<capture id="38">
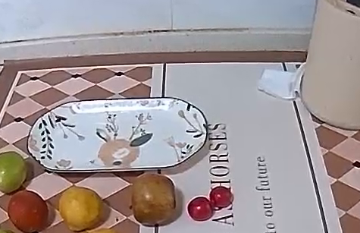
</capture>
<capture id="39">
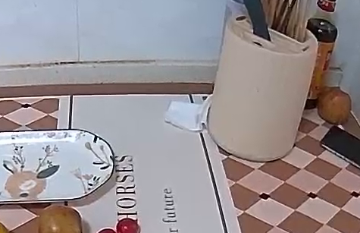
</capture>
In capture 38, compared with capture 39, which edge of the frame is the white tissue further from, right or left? left
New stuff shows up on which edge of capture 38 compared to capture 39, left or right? left
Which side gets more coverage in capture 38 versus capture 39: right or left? left
